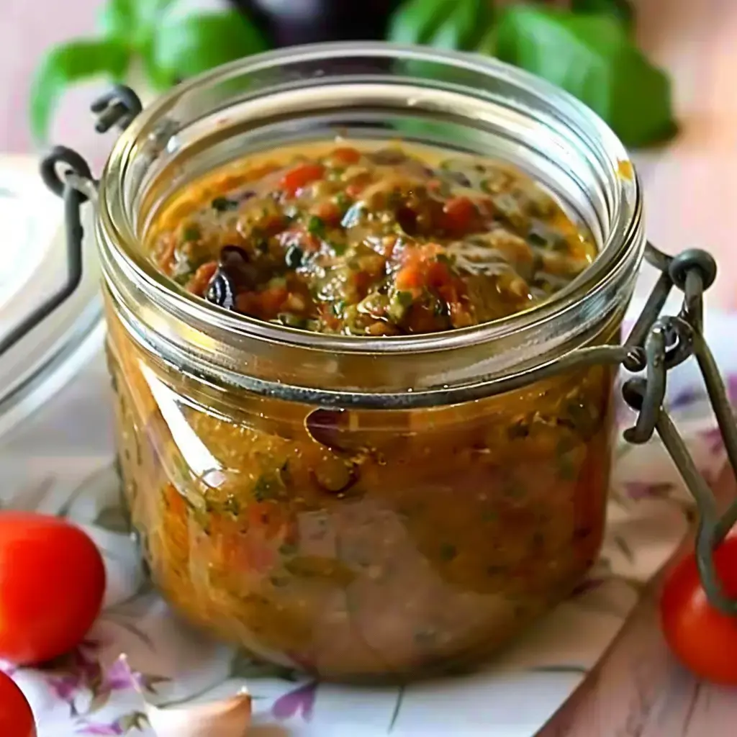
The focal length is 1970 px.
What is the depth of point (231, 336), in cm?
32.4
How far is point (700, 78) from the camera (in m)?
0.543
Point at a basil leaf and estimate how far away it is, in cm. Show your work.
Position in the image: (591, 67)
Endpoints: (505, 11), (675, 124)
Size in the image = sqrt((675 - 505)**2 + (124 - 11)**2) = 204 px
Actual size ~ 5.2 cm
Distance from the camera = focal length * actual size / size in the image = 1970 * 5.2 / 204 = 50.2 cm
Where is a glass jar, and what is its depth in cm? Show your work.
Position in the image: (367, 424)
Endpoints: (358, 680), (367, 43)
Size in the image = sqrt((367 - 358)**2 + (680 - 43)**2) = 637 px
Actual size ~ 11.0 cm
Distance from the camera = focal length * actual size / size in the image = 1970 * 11.0 / 637 = 34.0 cm
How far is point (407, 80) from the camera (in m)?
0.392
